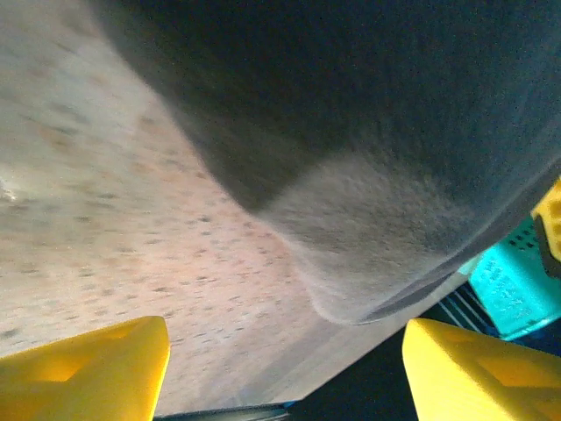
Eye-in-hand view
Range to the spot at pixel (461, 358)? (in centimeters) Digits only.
6.7

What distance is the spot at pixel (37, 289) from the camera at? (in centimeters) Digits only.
10.4

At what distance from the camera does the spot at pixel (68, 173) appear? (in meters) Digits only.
0.083

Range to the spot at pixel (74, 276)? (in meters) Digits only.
0.108

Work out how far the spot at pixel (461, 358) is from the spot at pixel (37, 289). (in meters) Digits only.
0.117

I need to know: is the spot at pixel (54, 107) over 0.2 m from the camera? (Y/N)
N

